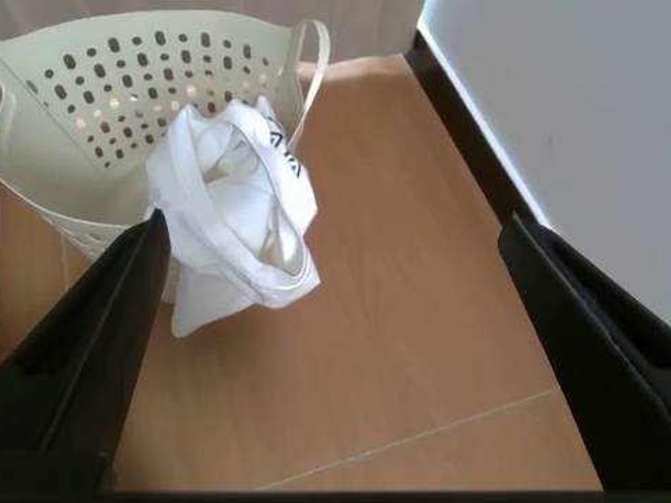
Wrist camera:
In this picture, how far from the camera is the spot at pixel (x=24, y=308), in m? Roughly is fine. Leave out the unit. 0.72
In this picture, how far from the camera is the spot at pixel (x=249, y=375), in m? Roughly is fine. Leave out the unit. 0.70
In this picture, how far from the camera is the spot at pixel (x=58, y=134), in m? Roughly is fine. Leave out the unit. 0.66
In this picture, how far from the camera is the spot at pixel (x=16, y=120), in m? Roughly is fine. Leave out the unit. 0.59
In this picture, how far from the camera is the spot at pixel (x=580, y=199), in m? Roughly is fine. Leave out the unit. 0.72
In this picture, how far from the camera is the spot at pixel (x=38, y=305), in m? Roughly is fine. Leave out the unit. 0.72
